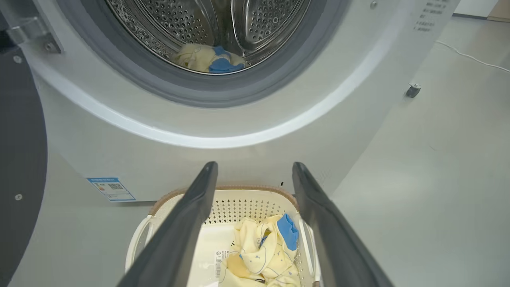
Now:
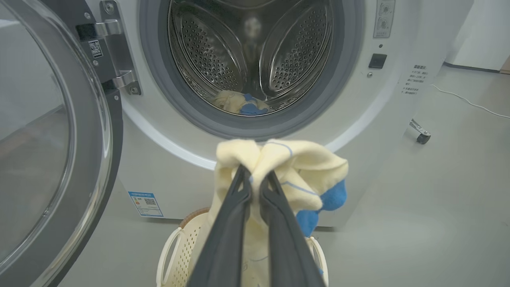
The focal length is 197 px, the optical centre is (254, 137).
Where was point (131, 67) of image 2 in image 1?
[36, 13]
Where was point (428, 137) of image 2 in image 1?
[418, 90]
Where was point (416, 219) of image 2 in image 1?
[407, 176]
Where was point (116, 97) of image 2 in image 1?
[17, 58]
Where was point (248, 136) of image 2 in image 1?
[220, 100]
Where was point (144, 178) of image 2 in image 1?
[100, 162]
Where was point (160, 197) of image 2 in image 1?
[126, 180]
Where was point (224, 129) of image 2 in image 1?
[188, 94]
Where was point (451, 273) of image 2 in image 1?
[442, 228]
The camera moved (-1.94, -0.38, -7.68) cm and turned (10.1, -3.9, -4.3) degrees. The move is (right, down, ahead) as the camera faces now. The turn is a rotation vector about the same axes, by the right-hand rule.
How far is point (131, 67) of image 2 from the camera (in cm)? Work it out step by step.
In image 1: (36, 13)
Lens distortion: too large to triangulate
Depth ~ 31.3 cm
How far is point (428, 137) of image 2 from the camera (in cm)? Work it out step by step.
In image 1: (418, 90)
Lens distortion: too large to triangulate
Depth ~ 95.2 cm
